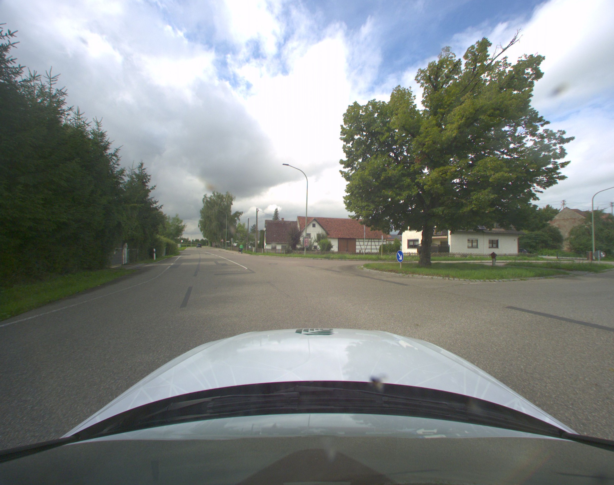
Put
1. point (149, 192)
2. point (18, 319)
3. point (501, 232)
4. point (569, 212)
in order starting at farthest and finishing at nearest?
point (569, 212)
point (501, 232)
point (149, 192)
point (18, 319)

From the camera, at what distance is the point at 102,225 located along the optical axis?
40.0ft

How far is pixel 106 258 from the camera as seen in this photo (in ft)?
46.9

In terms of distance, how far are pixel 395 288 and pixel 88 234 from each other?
13744 mm

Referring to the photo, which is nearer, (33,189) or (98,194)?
(33,189)

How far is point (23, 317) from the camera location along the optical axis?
501cm

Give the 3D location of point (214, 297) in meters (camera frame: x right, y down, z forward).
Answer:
(-2.79, 1.59, 6.60)

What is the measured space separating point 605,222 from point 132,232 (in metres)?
61.8

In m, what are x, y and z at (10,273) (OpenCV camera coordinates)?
(-9.91, 1.07, 7.57)

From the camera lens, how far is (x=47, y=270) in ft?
31.4

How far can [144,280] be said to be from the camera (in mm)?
9847

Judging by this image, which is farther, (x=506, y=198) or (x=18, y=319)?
(x=506, y=198)

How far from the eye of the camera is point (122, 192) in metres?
15.5

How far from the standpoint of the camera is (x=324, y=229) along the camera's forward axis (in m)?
50.3

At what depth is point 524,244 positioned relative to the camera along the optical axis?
39.6 meters

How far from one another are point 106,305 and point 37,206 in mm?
4189

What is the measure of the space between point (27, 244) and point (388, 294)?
12294 millimetres

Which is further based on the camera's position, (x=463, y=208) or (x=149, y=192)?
(x=149, y=192)

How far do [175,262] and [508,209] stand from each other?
25476mm

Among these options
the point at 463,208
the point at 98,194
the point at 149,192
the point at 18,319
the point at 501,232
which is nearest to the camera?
the point at 18,319

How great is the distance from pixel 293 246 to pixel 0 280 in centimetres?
2855

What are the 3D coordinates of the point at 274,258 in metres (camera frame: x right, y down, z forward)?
(-4.14, 1.88, 26.02)

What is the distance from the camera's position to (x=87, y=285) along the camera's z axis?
869 centimetres
